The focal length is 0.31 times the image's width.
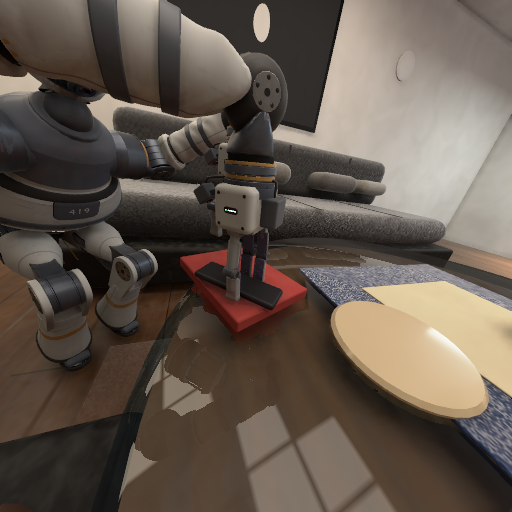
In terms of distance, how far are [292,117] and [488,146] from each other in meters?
3.690

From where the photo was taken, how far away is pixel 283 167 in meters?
1.543

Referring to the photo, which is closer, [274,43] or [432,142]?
[274,43]

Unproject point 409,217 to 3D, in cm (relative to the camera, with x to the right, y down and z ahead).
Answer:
(133.2, -33.4, 157.7)

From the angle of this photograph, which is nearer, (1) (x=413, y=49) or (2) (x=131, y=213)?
(2) (x=131, y=213)

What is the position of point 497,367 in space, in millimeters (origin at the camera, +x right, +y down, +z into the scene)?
(326, 151, 246)

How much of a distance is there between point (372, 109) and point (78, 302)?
10.513ft

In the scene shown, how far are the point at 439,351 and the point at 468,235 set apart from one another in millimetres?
4853

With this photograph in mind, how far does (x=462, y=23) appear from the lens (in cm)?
211.1

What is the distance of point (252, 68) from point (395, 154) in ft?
11.136

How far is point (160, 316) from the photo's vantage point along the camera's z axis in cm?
86.9

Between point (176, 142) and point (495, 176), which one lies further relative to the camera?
point (495, 176)

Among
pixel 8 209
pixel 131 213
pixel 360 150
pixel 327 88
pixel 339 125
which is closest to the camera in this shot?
pixel 8 209

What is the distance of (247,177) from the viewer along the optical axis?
20.0cm

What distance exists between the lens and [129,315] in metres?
0.735

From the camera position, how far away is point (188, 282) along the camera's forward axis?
103.6cm

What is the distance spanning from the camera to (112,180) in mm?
525

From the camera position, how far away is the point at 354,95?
209.5cm

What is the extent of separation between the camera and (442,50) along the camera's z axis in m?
2.173

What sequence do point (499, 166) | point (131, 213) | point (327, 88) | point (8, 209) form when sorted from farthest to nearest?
point (499, 166) → point (327, 88) → point (131, 213) → point (8, 209)

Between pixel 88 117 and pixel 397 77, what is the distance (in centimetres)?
324.2

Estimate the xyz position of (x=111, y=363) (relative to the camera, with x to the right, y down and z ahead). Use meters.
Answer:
(-0.506, 0.377, 0.637)

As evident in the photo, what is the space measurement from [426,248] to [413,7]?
2549 millimetres
